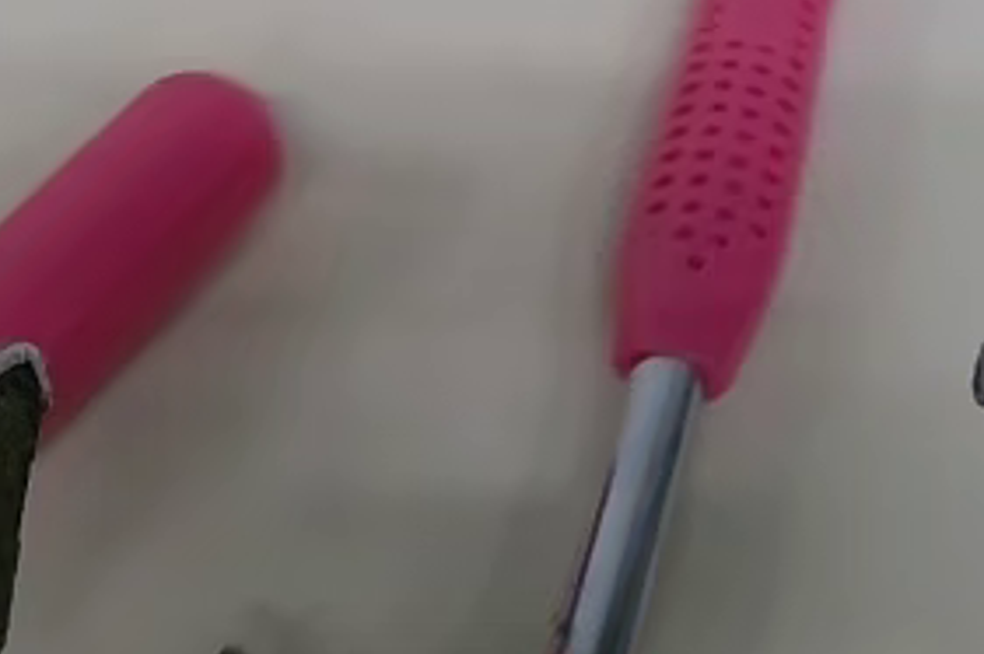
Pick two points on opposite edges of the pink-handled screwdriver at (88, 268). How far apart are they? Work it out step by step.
True size ≈ 2.3 cm
Opposite edges: (23, 203), (157, 336)
Size in the image = √((157 − 23)² + (336 − 203)²) = 189 px
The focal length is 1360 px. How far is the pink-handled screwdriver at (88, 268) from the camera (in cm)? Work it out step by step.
Distance from the camera = focal length × true size / size in the image = 1360 × 2.3 / 189 = 16.6 cm
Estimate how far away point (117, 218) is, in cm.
16.5
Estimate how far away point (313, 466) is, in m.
0.160
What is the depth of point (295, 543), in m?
0.154
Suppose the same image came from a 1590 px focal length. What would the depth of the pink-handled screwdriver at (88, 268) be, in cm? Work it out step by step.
Distance from the camera = focal length × true size / size in the image = 1590 × 2.3 / 189 = 19.3 cm
